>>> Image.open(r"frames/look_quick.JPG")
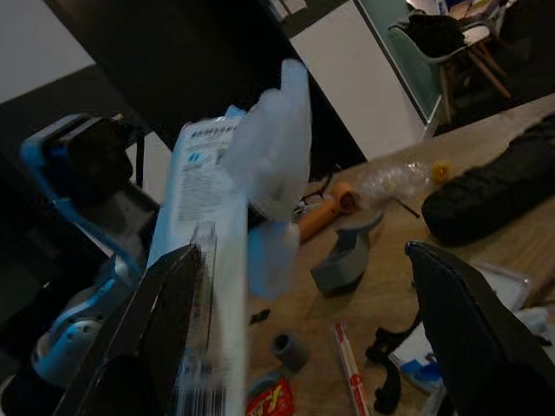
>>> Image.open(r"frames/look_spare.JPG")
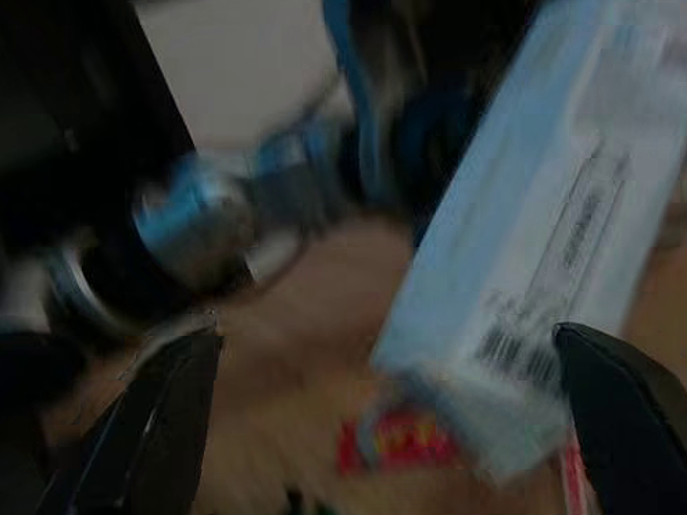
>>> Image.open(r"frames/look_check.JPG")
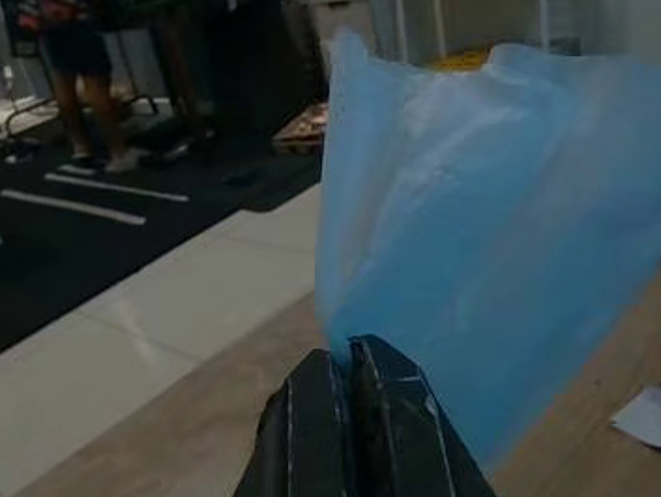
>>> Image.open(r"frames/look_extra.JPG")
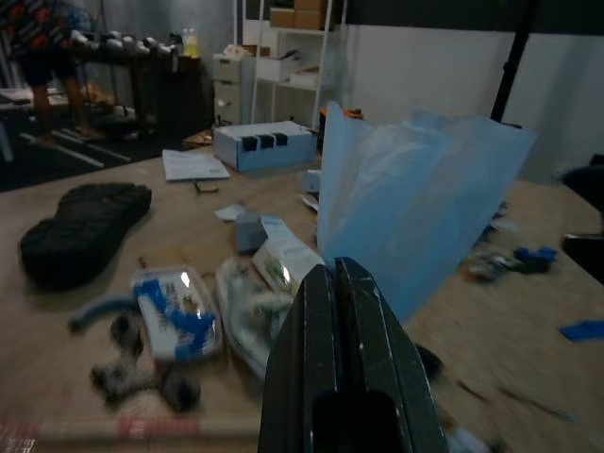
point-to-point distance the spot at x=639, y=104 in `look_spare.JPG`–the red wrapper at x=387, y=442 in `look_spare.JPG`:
25 cm.
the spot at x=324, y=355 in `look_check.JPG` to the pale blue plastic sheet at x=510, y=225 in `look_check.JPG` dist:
4 cm.
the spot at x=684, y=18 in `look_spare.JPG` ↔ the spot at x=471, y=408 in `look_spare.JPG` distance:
11 cm.
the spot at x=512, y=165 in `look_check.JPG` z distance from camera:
13 cm.
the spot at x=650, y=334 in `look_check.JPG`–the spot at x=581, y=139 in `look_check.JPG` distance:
34 cm.
